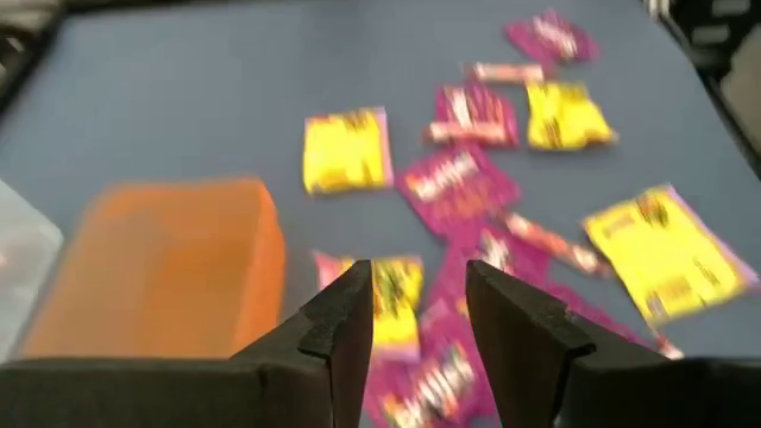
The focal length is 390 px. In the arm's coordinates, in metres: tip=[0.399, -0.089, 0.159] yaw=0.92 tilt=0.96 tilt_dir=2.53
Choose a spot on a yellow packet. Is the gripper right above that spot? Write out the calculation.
Yellow packet: at (683, 272)
Going straight down, the gripper lands at: (415, 392)
Error right in the picture ≈ 0.185 m
Error up in the picture ≈ 0.071 m
Picture right, in the arm's axes = (cos(yaw), sin(yaw)) = (cos(0.92), sin(0.92)) = (0.606, 0.796)
Picture up, in the arm's axes = (-sin(yaw), cos(yaw)) = (-0.796, 0.606)
Move = error right × picture right + error up × picture up = 0.185 × (0.606, 0.796) + 0.071 × (-0.796, 0.606) = (0.056, 0.190) m
Goal = tip + move = (0.399, -0.089) + (0.056, 0.190) = (0.455, 0.101) m
Distance to move = √(0.056² + 0.190²) = 0.198 m
Lined up (within 0.02 m)? 0.198 ≥ 0.02, so no
